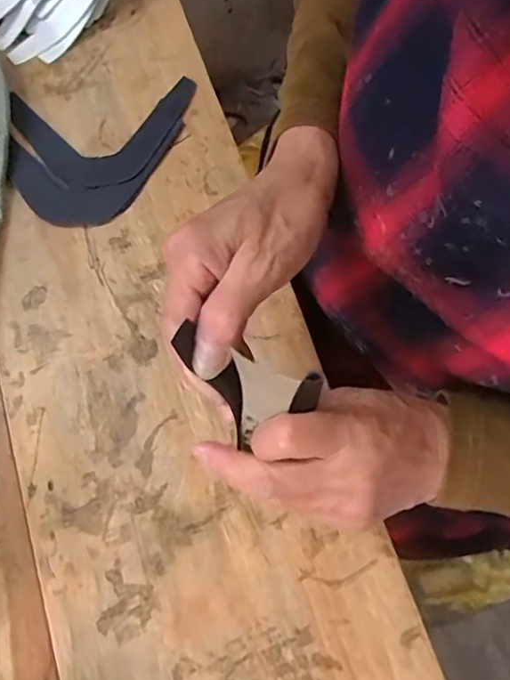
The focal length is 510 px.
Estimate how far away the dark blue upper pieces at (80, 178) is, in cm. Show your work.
Edges: (10, 96), (194, 96)
True size ≈ 15.9 cm
Apparent size = 194 - 10 = 184 px
Distance = focal length · true size / apparent size = 510 · 15.9 / 184 = 44.1 cm
